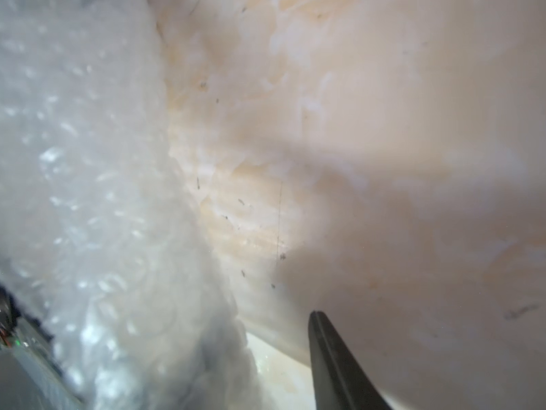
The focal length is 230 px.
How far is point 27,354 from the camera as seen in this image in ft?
0.937

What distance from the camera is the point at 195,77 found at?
0.118 meters

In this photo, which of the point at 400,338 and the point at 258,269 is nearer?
the point at 400,338

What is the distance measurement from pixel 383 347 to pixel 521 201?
69mm

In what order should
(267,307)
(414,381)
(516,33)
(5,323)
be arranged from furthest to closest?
(5,323) → (267,307) → (414,381) → (516,33)

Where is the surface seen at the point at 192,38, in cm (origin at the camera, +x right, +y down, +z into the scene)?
(-4.2, -8.0, 11.6)

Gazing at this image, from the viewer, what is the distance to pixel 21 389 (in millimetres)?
319

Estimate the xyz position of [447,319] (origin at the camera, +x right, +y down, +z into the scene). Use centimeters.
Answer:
(6.4, 3.9, 8.5)

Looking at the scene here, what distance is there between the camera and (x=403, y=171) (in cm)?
8.4

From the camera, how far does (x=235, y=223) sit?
0.121m

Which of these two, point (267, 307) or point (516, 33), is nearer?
point (516, 33)

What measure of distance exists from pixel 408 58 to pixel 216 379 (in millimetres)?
124

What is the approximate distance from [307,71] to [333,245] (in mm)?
69

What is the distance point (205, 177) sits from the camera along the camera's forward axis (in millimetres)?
125

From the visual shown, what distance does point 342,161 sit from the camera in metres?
0.093

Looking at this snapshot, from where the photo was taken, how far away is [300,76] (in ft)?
0.312

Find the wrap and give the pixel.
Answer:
(73, 177)

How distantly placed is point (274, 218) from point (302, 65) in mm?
63
